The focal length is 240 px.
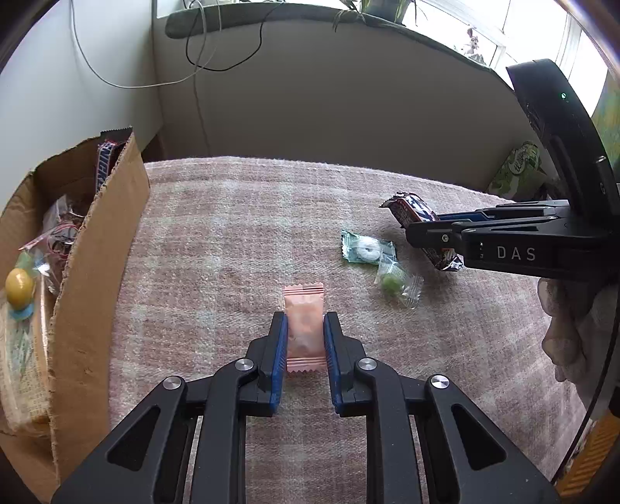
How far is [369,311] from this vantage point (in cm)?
14.6

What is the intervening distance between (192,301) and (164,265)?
0.04 meters

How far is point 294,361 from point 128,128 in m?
0.21

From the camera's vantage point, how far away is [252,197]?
7.37 inches

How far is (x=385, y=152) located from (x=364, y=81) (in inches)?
8.87

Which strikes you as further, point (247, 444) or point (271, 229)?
point (271, 229)

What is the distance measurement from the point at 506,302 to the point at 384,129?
0.55m

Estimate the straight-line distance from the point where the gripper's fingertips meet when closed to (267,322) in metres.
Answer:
0.02

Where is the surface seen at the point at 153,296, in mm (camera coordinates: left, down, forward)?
(99, 25, 131)

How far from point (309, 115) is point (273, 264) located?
1.646 feet

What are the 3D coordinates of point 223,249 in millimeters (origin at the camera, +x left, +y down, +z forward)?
(57, -6, 157)

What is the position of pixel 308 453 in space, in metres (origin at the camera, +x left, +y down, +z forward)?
(-0.001, 0.103, 0.094)

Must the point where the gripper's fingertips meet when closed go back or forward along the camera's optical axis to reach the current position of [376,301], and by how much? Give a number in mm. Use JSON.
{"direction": "forward", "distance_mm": 20}

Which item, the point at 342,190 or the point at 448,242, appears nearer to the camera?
the point at 448,242

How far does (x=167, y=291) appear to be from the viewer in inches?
5.31

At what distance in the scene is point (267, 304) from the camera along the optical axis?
140 millimetres

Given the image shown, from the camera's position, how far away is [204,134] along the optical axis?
52.0 centimetres

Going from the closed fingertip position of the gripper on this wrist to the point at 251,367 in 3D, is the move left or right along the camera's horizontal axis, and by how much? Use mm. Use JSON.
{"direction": "left", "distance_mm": 19}

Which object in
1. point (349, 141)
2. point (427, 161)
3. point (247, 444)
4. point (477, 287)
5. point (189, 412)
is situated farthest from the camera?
point (427, 161)

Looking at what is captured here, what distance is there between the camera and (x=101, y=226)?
9.8 cm

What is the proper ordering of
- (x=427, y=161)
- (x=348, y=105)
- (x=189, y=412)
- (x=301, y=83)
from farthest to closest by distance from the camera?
(x=427, y=161) → (x=348, y=105) → (x=301, y=83) → (x=189, y=412)

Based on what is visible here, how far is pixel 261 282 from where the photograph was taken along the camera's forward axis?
0.15 metres

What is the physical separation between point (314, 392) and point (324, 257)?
8.9cm

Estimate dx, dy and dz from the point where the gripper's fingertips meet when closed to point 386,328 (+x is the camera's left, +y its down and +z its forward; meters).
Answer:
(-0.052, 0.010, 0.011)

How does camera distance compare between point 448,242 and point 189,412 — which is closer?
point 189,412

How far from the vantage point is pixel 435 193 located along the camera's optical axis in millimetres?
231

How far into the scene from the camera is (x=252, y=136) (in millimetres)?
546
